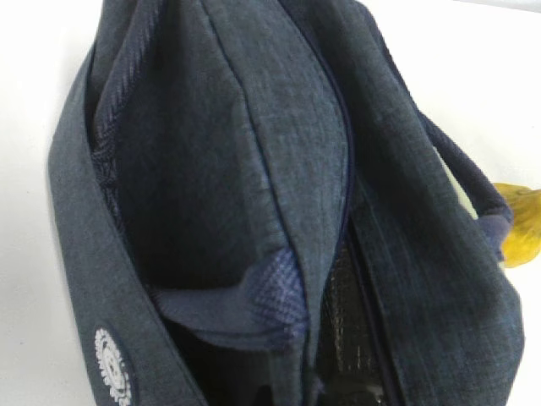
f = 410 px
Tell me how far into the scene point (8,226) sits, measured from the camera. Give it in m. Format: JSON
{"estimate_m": 0.24}
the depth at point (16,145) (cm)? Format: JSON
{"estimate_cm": 26}
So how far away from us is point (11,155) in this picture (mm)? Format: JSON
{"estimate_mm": 255}
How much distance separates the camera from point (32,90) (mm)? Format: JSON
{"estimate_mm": 270}
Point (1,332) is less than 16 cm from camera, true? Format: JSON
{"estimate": false}
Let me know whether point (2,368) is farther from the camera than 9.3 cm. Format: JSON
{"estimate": true}
